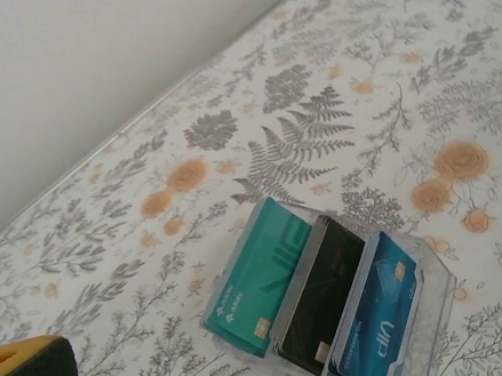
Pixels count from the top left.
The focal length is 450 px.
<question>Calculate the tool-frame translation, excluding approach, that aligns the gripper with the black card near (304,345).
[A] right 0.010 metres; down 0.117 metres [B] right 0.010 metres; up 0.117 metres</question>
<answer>A</answer>
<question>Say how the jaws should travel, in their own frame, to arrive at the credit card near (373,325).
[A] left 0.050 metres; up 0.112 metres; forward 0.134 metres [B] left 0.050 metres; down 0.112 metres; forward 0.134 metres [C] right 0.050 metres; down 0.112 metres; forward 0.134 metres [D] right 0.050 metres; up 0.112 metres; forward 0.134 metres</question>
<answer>C</answer>
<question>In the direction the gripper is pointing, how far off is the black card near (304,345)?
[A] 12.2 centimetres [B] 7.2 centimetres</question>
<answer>A</answer>
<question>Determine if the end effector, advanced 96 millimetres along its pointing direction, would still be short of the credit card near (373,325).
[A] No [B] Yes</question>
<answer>B</answer>
